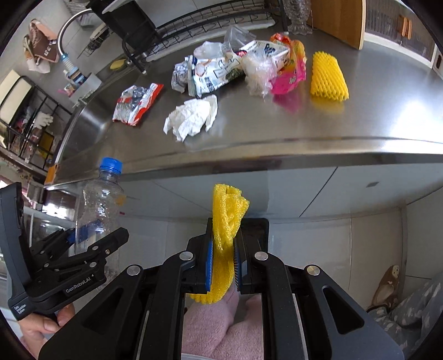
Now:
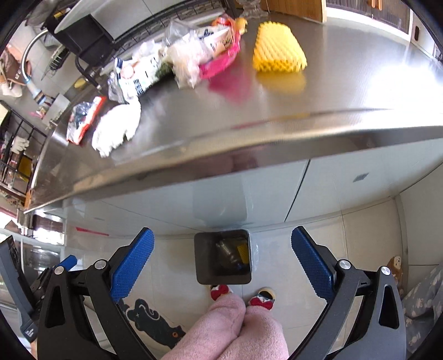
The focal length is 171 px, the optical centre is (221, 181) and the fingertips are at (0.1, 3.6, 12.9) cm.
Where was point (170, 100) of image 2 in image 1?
[236, 102]
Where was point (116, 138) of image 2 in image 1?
[195, 127]
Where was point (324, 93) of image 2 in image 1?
[362, 121]
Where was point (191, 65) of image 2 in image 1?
[265, 81]
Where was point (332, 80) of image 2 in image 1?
[368, 110]
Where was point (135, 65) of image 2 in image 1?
[205, 64]
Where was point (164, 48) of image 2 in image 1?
[232, 55]
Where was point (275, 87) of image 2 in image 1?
[325, 110]
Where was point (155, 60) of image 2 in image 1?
[222, 62]
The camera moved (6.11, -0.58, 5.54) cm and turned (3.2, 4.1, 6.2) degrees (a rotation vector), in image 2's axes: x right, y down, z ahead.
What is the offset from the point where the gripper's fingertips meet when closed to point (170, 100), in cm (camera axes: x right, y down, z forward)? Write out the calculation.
Match in image 1: (236, 102)
Lens distortion: too large to triangulate
Depth by eye ≈ 17.2 cm
Right of the camera ≈ -5.8 cm
Down from the camera ≈ -9.3 cm
Offset = (right, down, depth) − fingertips = (-5.8, -9.3, 17.2) − (0.1, 3.6, 12.9) = (-5.9, -12.9, 4.3) cm
Between the fingers? no
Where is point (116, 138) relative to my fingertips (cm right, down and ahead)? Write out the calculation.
Match in image 1: (195, 127)
Lens distortion: too large to triangulate
Depth by eye ≈ 16.0 cm
Right of the camera ≈ -11.6 cm
Down from the camera ≈ -4.9 cm
Offset = (right, down, depth) − fingertips = (-11.6, -4.9, 16.0) − (0.1, 3.6, 12.9) = (-11.7, -8.5, 3.1) cm
Between the fingers? no
